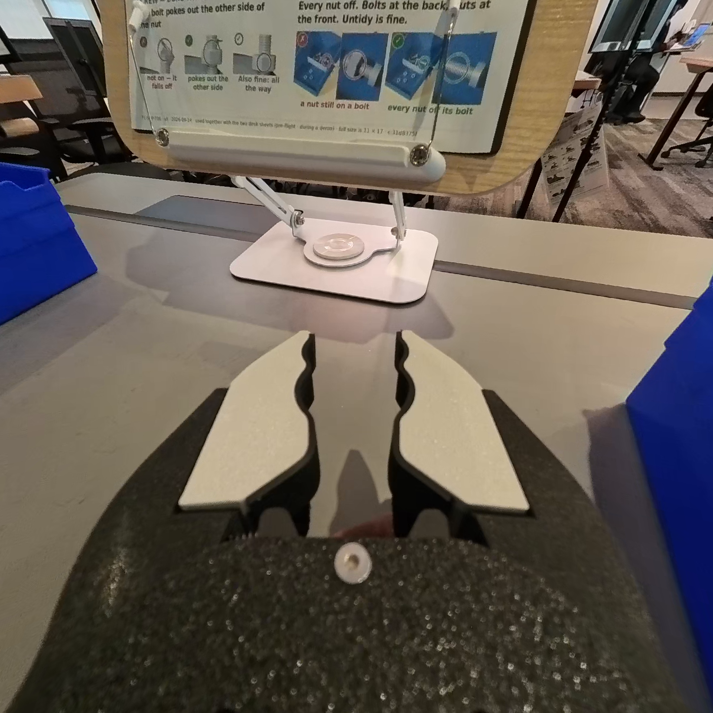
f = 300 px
> Please report the distance between the lens and the spot at (524,133). Tell me briefly.
Depth: 0.181 metres.
> Depth estimate for the spot at (541,707), please. Tell me briefly.
Around 0.036 metres.
> Checking: how far is the spot at (692,11) from my camera right now? Tell me briefly.
Close to 3.789 metres.
> If I'm looking through this camera, how far away is the spot at (324,604)? Tell me briefly.
Close to 0.045 metres.
